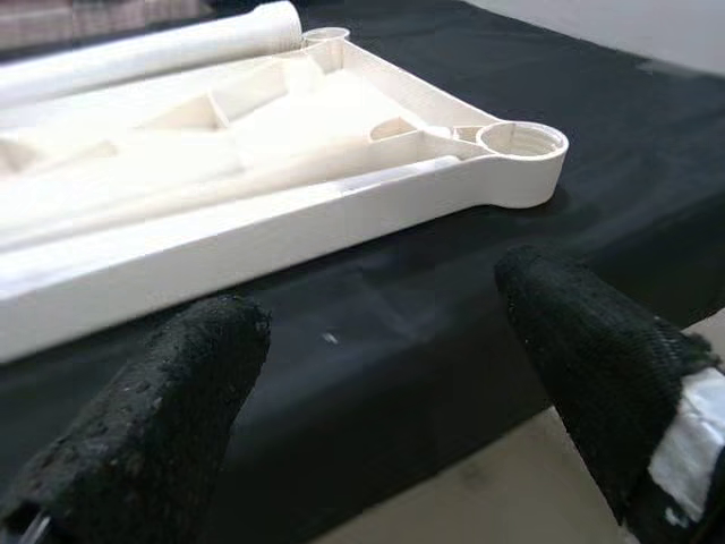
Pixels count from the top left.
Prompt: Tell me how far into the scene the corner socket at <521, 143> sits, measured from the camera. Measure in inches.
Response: 11.2

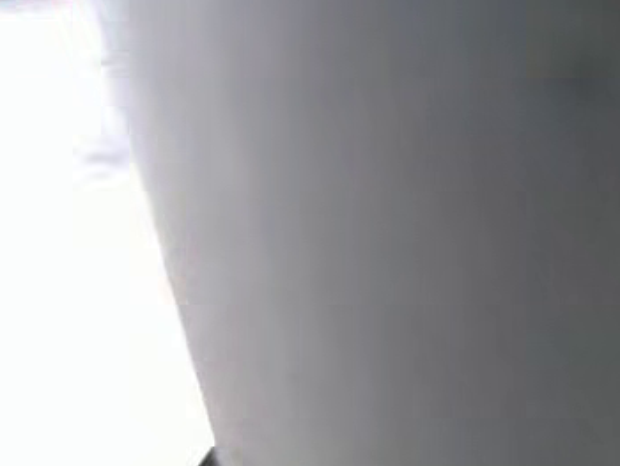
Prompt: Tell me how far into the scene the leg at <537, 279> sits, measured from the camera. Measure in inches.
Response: 1.7

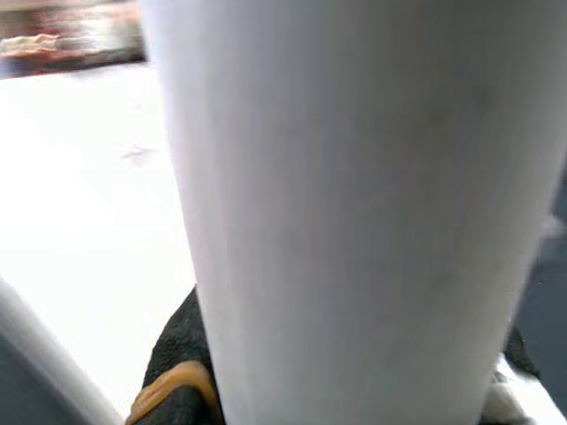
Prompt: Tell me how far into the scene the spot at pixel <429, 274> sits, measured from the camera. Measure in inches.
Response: 2.0

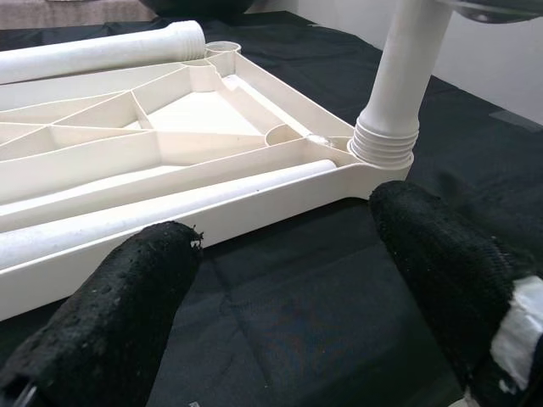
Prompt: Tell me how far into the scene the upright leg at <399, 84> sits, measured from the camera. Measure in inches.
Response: 8.7

